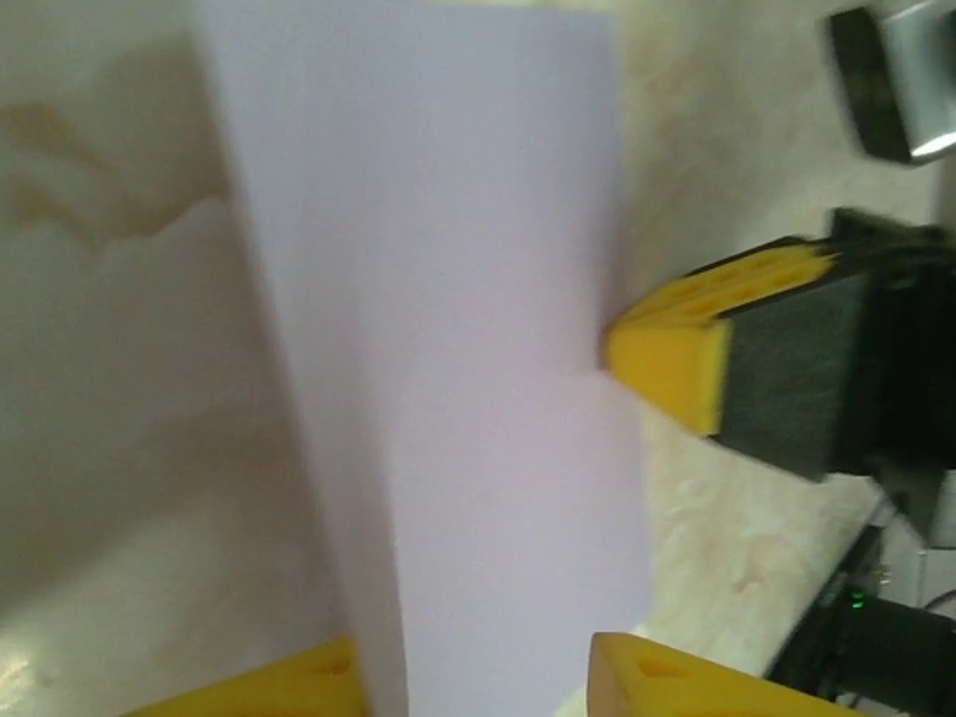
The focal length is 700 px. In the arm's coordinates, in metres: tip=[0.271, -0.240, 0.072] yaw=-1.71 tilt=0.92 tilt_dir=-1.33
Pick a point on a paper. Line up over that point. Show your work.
Paper: at (425, 149)
Going straight down, the gripper lands at: (257, 562)
Error right in the picture ≈ 0.042 m
Error up in the picture ≈ 0.081 m
Picture right, in the arm's axes = (cos(yaw), sin(yaw)) = (cos(-1.71), sin(-1.71)) = (-0.139, -0.990)
Picture up, in the arm's axes = (-sin(yaw), cos(yaw)) = (0.990, -0.139)
Move = error right × picture right + error up × picture up = 0.042 × (-0.139, -0.990) + 0.081 × (0.990, -0.139) = (0.074, -0.053) m
Target = tip + move = (0.271, -0.240) + (0.074, -0.053) = (0.345, -0.293) m
Distance to move = √(0.074² + (-0.053)²) = 0.091 m
Already lined up (within 0.02 m)? 0.091 ≥ 0.02, so no
